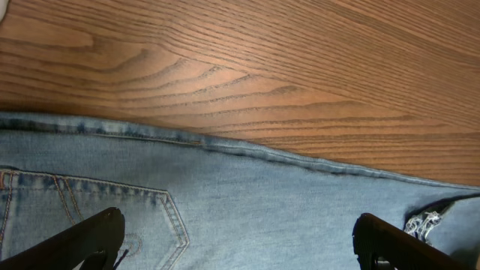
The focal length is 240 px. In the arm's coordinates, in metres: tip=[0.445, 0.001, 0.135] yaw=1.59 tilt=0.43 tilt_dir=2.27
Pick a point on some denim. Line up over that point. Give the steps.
Denim: at (232, 205)
Going straight down, the gripper lands at: (188, 144)
Offset right in the image ~ 0.045 m
Offset up in the image ~ -0.068 m
Image right, in the arm's axes = (cos(yaw), sin(yaw)) = (cos(1.59), sin(1.59)) = (-0.019, 1.000)
Image up, in the arm's axes = (-sin(yaw), cos(yaw)) = (-1.000, -0.019)
Move = offset right * image right + offset up * image up = 0.045 * (-0.019, 1.000) + (-0.068) * (-1.000, -0.019) = (0.067, 0.046) m
Goal = tip + move = (0.445, 0.001) + (0.067, 0.046) = (0.512, 0.047) m
Length of the move = sqrt(0.067**2 + 0.046**2) = 0.081 m
Lined up before the move (within 0.02 m)? 0.081 >= 0.02, so no
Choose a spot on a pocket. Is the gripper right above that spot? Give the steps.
Pocket: at (47, 201)
Going straight down, the gripper lands at: (188, 144)
Offset right in the image ~ -0.116 m
Offset up in the image ~ -0.041 m
Image right, in the arm's axes = (cos(yaw), sin(yaw)) = (cos(1.59), sin(1.59)) = (-0.019, 1.000)
Image up, in the arm's axes = (-sin(yaw), cos(yaw)) = (-1.000, -0.019)
Move = offset right * image right + offset up * image up = -0.116 * (-0.019, 1.000) + (-0.041) * (-1.000, -0.019) = (0.043, -0.115) m
Goal = tip + move = (0.445, 0.001) + (0.043, -0.115) = (0.488, -0.114) m
Length of the move = sqrt(0.043**2 + (-0.115)**2) = 0.123 m
Lined up (within 0.02 m)? 0.123 >= 0.02, so no
